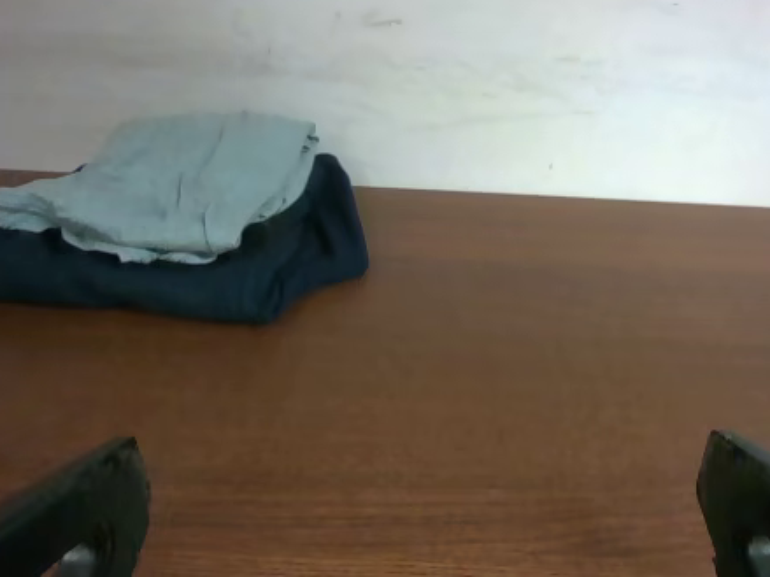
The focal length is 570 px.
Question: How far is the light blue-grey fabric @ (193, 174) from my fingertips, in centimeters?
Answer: 39.6 centimeters.

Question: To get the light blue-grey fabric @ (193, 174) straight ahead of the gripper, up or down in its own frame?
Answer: Down.

